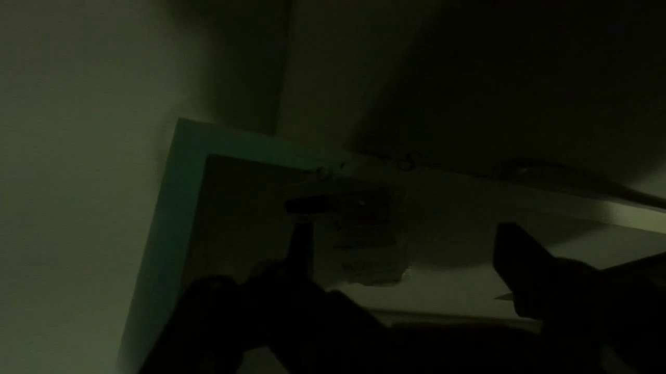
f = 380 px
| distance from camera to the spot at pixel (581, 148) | 15 centimetres |
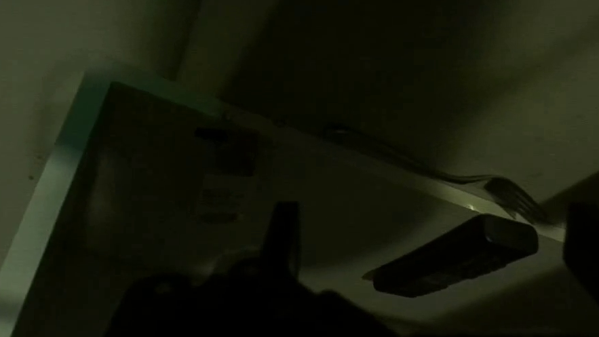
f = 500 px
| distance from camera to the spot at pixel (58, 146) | 25 centimetres |
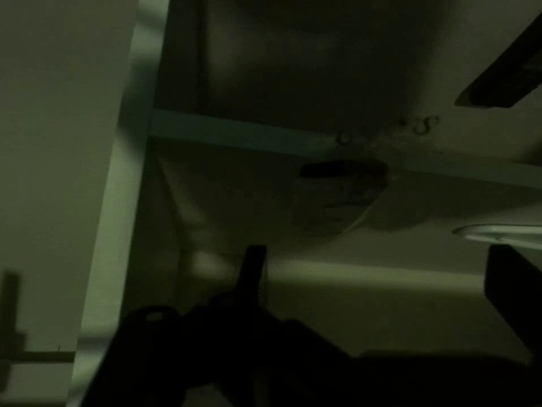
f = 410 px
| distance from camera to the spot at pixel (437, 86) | 45 centimetres |
